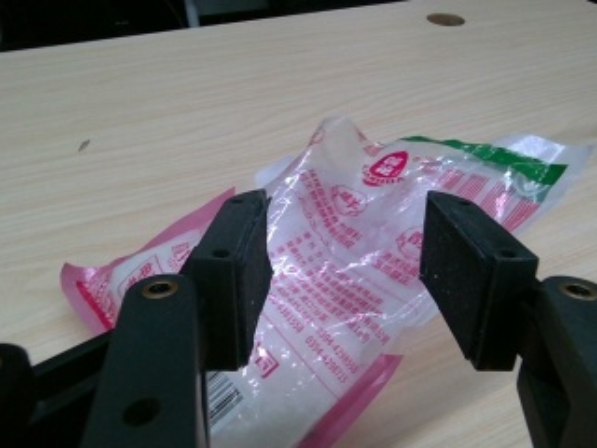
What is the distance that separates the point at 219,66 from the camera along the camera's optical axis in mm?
419

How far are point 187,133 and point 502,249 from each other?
0.973 ft

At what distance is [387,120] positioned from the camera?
345mm

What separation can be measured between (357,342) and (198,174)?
0.190 metres

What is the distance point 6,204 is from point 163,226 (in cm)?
11.0

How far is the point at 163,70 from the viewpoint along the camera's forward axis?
1.358 feet

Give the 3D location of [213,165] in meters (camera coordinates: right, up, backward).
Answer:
(-0.062, 0.043, -0.302)

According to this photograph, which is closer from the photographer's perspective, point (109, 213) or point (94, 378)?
point (94, 378)

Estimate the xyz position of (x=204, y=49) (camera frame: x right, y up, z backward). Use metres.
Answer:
(-0.103, 0.191, -0.448)

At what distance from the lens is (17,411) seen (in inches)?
2.24

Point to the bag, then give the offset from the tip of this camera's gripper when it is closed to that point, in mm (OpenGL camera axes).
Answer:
[362,245], offset (14, -2, -68)

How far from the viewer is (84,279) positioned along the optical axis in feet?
0.706

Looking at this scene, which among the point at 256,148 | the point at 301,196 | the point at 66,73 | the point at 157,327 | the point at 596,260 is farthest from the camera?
the point at 66,73

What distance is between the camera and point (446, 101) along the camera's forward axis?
367 millimetres

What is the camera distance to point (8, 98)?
37.4 cm

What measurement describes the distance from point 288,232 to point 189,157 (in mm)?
166

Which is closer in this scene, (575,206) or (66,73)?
(575,206)

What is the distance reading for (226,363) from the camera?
0.276ft
